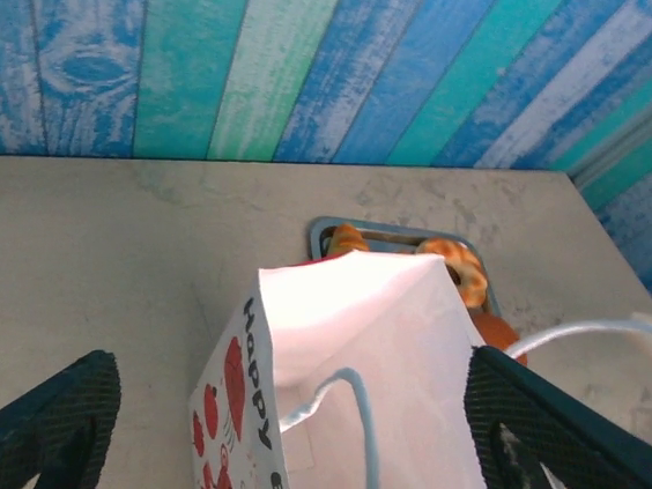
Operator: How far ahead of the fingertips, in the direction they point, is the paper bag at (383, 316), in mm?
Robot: About 159 millimetres, forward only.
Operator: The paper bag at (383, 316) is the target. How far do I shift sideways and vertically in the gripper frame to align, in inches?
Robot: Move 2.3 inches to the right and 4.6 inches down.
